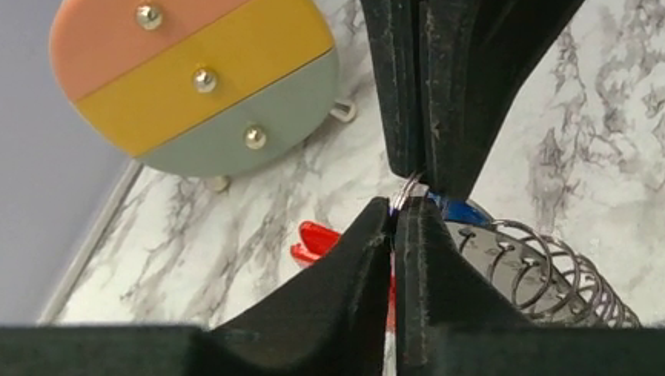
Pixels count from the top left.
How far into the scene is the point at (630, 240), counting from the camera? 44.8 cm.
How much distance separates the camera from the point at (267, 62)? 59.7 cm.
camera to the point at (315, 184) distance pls 65.1 cm.
